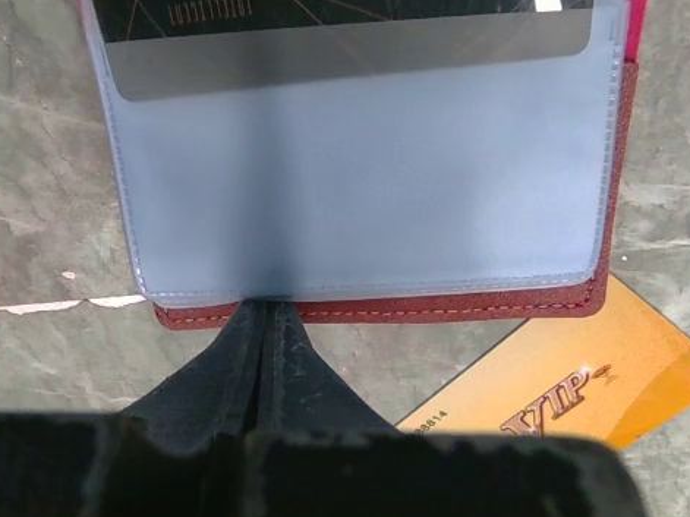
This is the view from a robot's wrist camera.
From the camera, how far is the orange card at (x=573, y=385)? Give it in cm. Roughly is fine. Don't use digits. Seventeen centimetres
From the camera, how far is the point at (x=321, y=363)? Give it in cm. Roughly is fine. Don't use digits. Ten centimetres
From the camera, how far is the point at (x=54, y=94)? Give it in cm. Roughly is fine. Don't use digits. Twelve centimetres
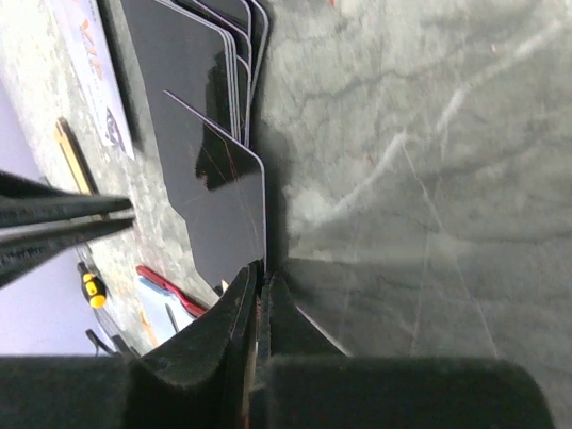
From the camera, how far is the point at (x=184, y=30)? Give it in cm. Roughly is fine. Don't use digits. Fourteen centimetres
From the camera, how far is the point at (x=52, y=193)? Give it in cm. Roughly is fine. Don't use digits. Eighteen centimetres
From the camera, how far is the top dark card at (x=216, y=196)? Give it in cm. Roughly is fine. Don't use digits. Sixteen centimetres
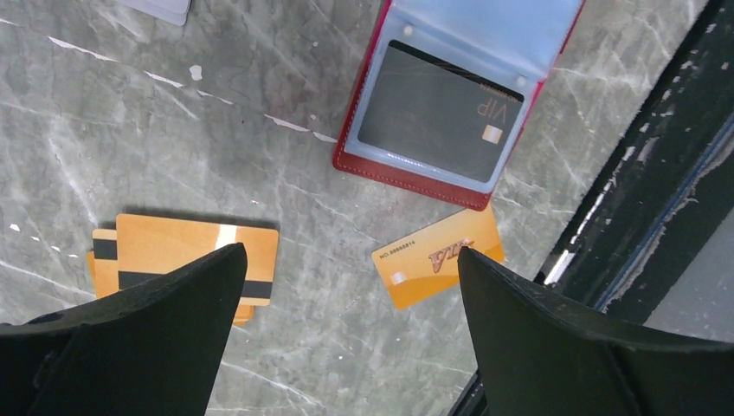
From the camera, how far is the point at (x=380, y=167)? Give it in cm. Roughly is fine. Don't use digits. Twenty-two centimetres
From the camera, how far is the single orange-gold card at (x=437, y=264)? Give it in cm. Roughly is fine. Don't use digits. Twenty-six centimetres
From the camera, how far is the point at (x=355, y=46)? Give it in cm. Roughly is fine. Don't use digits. Nineteen centimetres
